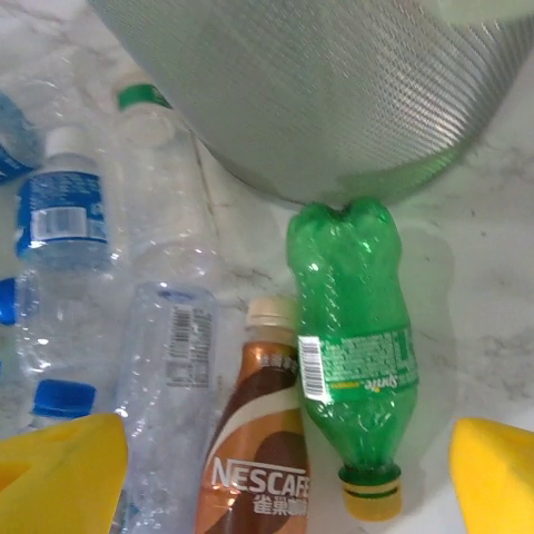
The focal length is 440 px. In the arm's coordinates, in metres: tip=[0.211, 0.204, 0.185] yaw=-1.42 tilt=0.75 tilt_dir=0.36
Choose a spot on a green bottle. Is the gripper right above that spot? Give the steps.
Green bottle: pixel (353, 323)
Going straight down, the gripper lands at: (339, 421)
Gap right in the image ≈ 0.009 m
Gap up in the image ≈ 0.045 m
Image right, in the arm's axes = (cos(yaw), sin(yaw)) = (cos(-1.42), sin(-1.42)) = (0.150, -0.989)
Image up, in the arm's axes = (-sin(yaw), cos(yaw)) = (0.989, 0.150)
Move = gap right · image right + gap up · image up = 0.009 · (0.150, -0.989) + 0.045 · (0.989, 0.150) = (0.046, -0.002) m
Goal = tip + move = (0.211, 0.204) + (0.046, -0.002) = (0.257, 0.202) m
Length of the move = √(0.046² + (-0.002)²) = 0.046 m
Lined up (within 0.02 m)? 0.046 ≥ 0.02, so no
